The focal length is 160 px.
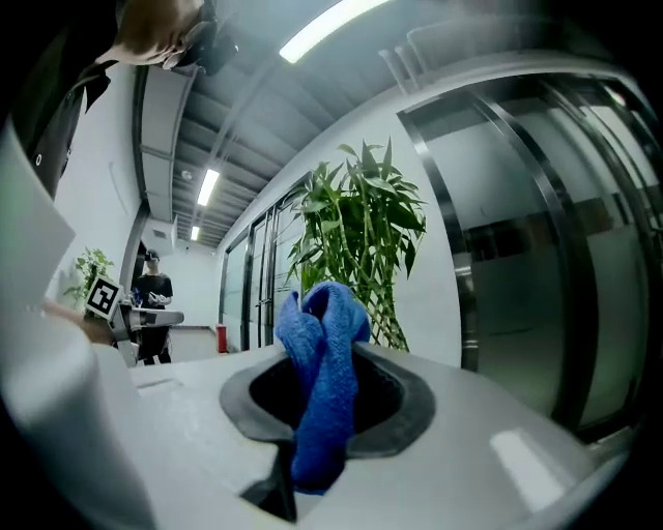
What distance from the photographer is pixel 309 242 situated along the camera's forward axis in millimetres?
630

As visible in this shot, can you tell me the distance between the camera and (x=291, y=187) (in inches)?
76.34

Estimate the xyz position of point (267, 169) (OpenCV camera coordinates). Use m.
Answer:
(-1.155, -1.687, 2.398)

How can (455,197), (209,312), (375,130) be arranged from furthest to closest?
1. (209,312)
2. (375,130)
3. (455,197)

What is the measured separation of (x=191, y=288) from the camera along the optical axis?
407.8 cm

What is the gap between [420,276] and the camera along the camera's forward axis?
80.5cm

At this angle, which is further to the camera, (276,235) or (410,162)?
(276,235)

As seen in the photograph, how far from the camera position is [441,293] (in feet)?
2.332

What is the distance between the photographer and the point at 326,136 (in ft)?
5.576

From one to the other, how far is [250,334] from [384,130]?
128.08 inches

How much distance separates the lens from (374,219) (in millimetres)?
569

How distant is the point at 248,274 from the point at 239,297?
0.655 metres

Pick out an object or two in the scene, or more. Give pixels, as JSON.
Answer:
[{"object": "blue cloth", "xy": [322, 384]}, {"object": "person", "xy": [156, 305]}]

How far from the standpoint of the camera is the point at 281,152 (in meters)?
2.107

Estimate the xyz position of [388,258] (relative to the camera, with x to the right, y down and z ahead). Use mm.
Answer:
(206, -22, 555)

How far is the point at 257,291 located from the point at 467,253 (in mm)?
2519

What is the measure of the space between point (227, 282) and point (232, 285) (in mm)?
666

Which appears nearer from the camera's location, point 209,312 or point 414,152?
point 414,152
